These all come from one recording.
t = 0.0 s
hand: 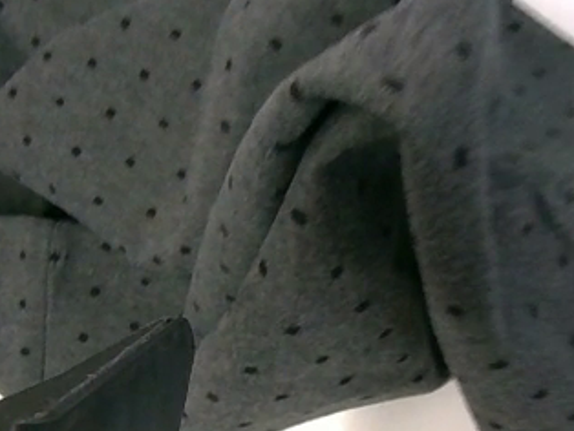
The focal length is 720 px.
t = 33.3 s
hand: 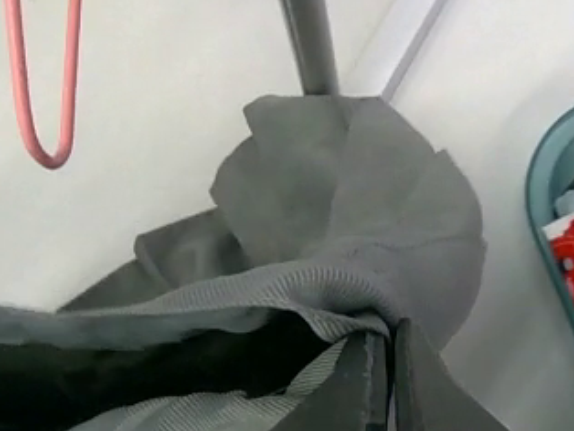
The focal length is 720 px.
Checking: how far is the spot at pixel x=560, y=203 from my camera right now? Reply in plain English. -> From where the picture was taken, the spot at pixel x=560, y=203 is about 433 millimeters away.
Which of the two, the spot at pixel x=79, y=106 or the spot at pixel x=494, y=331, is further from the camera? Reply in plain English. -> Of the spot at pixel x=79, y=106 and the spot at pixel x=494, y=331, the more distant from the viewpoint is the spot at pixel x=79, y=106.
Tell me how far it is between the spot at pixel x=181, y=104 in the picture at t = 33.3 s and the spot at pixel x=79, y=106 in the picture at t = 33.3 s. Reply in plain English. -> The Euclidean distance from the spot at pixel x=181, y=104 in the picture at t = 33.3 s to the spot at pixel x=79, y=106 in the picture at t = 33.3 s measures 77 millimeters.
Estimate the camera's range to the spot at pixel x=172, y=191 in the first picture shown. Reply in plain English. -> The distance between the lens and the spot at pixel x=172, y=191 in the first picture shown is 303 millimeters.
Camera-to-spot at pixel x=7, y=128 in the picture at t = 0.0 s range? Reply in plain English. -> The spot at pixel x=7, y=128 in the picture at t = 0.0 s sits 324 millimeters from the camera.
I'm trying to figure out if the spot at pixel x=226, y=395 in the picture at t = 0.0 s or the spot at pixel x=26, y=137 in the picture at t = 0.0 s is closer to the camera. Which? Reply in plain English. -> Weighing the spot at pixel x=226, y=395 in the picture at t = 0.0 s against the spot at pixel x=26, y=137 in the picture at t = 0.0 s for camera distance, the nearer is the spot at pixel x=226, y=395 in the picture at t = 0.0 s.
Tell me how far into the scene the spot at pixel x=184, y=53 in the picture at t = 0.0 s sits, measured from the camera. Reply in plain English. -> Looking through the camera, the spot at pixel x=184, y=53 in the picture at t = 0.0 s is about 300 millimeters away.
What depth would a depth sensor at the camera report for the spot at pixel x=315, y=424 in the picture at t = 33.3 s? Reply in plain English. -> The camera is separated from the spot at pixel x=315, y=424 in the picture at t = 33.3 s by 89 millimeters.
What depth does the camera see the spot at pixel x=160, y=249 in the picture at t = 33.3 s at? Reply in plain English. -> From where the picture was taken, the spot at pixel x=160, y=249 in the picture at t = 33.3 s is about 508 millimeters away.
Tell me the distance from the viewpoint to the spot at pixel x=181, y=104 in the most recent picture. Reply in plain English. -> The camera is separated from the spot at pixel x=181, y=104 in the most recent picture by 568 millimeters.
